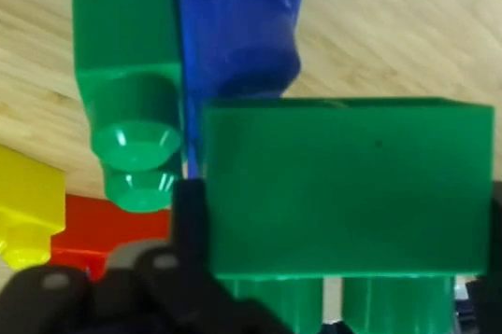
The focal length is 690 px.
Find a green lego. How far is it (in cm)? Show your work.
Location: (124, 3)
Opposite edges: (81, 93), (180, 89)
Apparent size = √((180 − 81)² + (93 − 89)²) = 99 px
Actual size ≈ 3.0 cm
Depth = focal length × actual size / apparent size = 690 × 3.0 / 99 = 20.9 cm
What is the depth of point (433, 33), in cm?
33.5
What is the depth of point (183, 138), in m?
0.211
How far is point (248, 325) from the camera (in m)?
0.096
